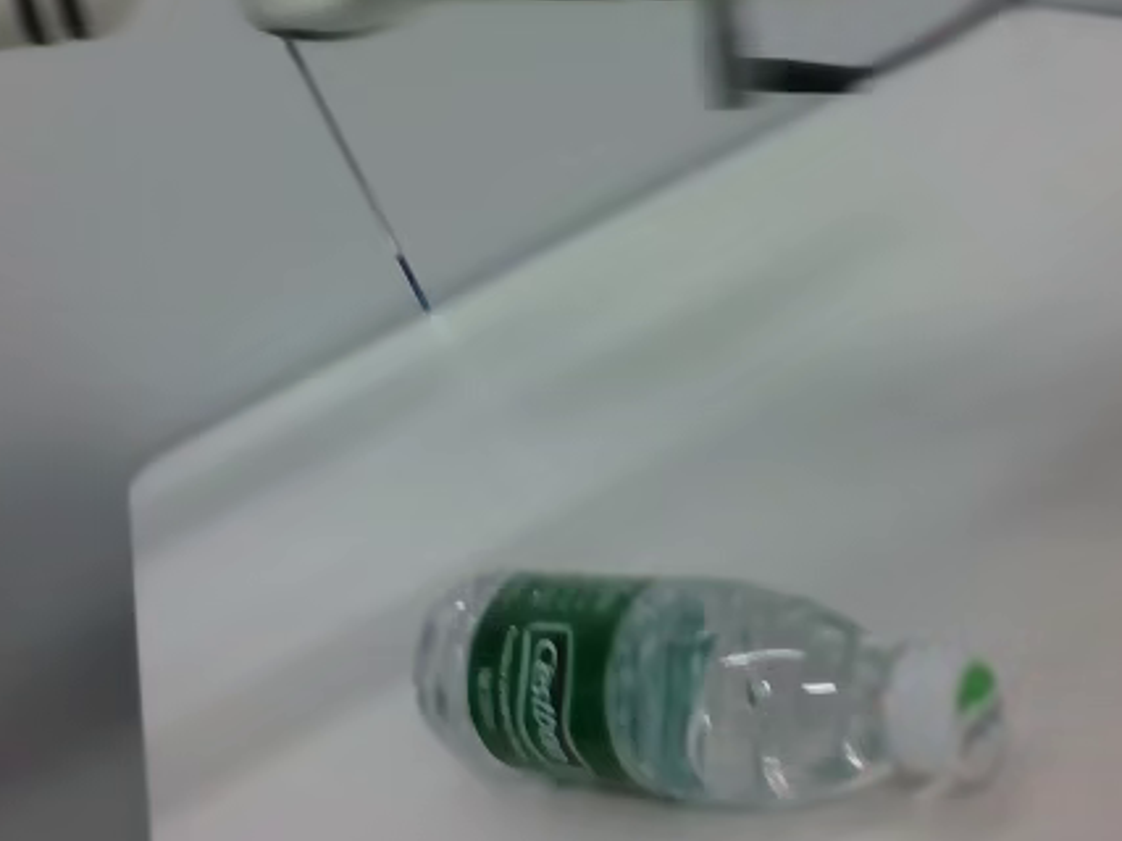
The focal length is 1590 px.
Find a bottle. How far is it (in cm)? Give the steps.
Location: (710, 710)
Edges: (700, 806), (717, 580)
Size in the image = sqrt((717 - 700)^2 + (806 - 580)^2) = 227 px
Physical size: about 6.1 cm
Depth = focal length * physical size / size in the image = 1590 * 6.1 / 227 = 42.7 cm
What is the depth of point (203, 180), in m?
0.849
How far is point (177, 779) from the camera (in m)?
0.587
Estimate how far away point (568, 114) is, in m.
0.905
